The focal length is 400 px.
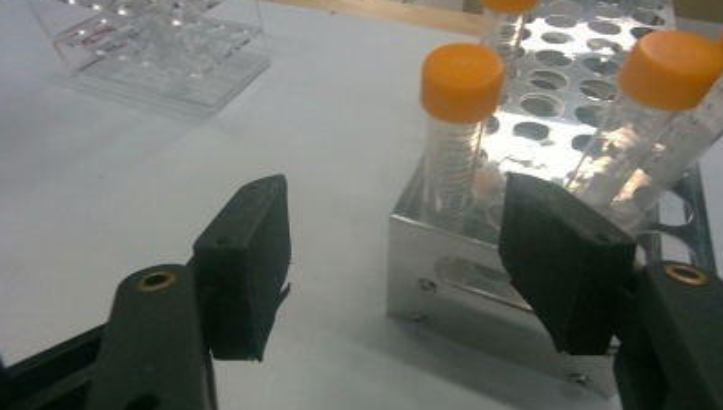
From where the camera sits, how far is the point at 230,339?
7.5 centimetres

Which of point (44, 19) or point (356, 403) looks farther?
point (44, 19)

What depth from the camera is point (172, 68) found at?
29.4cm

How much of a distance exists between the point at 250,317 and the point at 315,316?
121 millimetres

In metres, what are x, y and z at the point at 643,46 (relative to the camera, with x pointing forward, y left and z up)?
(0.100, -0.073, 0.041)

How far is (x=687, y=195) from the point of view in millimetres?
140

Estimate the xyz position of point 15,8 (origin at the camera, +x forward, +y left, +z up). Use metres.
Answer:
(0.446, 0.385, 0.219)

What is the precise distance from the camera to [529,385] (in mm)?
167

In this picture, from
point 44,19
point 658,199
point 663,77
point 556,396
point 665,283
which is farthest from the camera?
point 44,19

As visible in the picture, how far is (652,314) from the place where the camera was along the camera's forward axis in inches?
2.42

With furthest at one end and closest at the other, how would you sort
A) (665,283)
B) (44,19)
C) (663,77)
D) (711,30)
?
(711,30)
(44,19)
(663,77)
(665,283)

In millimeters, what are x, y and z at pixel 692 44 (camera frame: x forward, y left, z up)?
(98, -84, 40)

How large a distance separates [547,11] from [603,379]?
21.3 centimetres

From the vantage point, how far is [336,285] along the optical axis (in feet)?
0.662

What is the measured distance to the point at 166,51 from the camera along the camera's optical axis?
0.925ft

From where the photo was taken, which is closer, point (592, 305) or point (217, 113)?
point (592, 305)

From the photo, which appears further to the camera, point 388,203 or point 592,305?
point 388,203

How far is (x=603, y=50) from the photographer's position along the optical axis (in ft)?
0.693

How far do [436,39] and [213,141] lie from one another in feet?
0.756

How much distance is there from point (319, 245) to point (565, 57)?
0.541 feet

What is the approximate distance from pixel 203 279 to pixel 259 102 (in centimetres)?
26.4

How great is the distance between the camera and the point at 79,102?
317 mm

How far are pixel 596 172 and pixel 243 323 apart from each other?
117 mm
